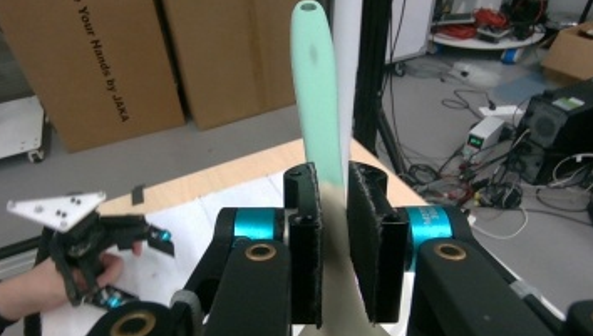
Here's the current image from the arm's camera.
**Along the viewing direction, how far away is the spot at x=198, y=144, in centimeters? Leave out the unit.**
195

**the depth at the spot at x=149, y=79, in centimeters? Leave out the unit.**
189

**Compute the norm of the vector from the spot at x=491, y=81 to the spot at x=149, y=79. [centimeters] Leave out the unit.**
210

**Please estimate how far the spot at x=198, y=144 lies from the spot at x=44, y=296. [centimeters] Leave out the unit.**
155

